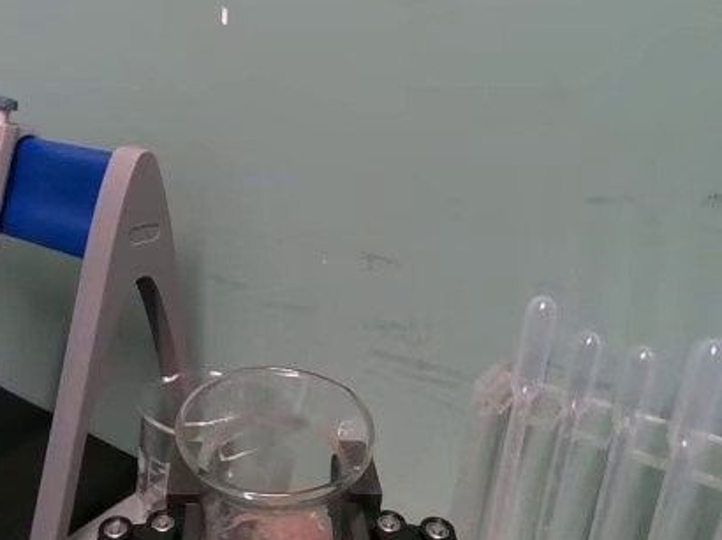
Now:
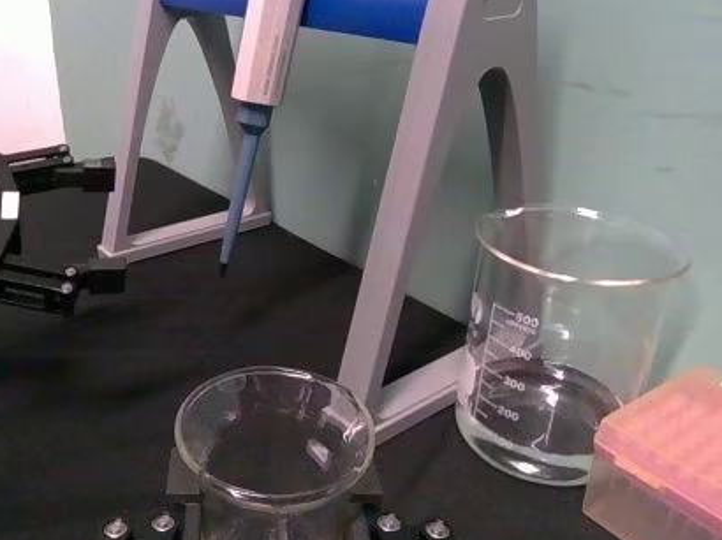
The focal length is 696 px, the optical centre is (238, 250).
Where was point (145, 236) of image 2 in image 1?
out of view
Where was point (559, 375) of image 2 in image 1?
hidden
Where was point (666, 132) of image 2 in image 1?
[269, 316]
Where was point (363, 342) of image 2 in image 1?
[50, 497]
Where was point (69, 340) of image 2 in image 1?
out of view
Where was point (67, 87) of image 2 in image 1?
out of view
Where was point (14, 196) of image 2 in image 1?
out of view
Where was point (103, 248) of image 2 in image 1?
out of view
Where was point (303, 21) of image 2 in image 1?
out of view
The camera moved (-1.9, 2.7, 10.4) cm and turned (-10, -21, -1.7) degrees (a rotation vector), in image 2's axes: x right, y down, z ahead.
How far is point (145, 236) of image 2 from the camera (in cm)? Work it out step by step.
In image 1: out of view, so can't triangulate
Depth ≈ 60.1 cm
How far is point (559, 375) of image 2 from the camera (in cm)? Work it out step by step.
In image 1: hidden, so can't triangulate
Depth ≈ 32.0 cm
